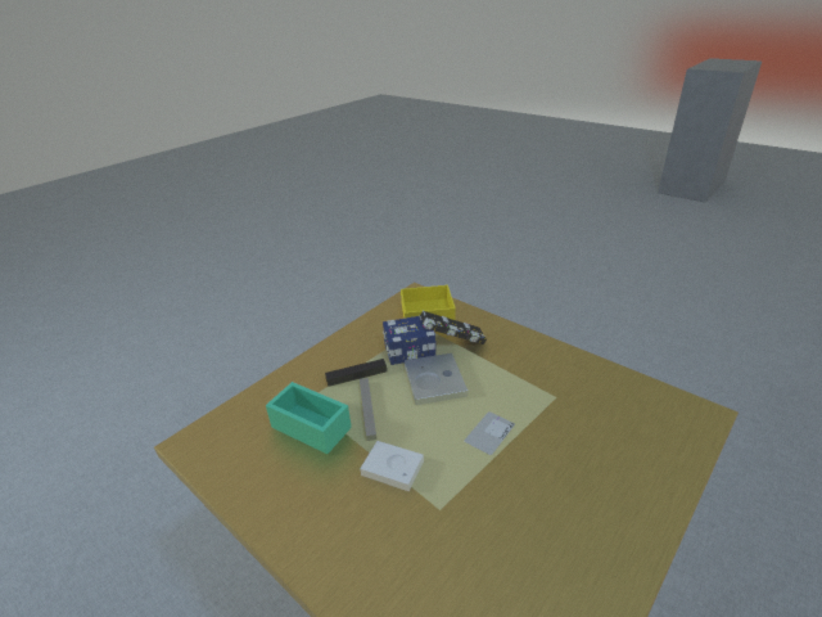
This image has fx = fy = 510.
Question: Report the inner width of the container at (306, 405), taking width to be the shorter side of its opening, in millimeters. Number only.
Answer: 53

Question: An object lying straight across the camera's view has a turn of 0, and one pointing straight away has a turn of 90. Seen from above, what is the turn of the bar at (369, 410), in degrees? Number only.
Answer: 80

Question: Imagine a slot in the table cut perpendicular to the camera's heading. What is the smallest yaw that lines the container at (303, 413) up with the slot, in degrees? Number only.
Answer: 31

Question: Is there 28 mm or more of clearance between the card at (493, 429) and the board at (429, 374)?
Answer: yes

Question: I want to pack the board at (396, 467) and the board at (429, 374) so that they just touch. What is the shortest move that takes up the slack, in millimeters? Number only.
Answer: 115

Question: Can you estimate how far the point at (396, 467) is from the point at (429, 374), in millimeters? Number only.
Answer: 234

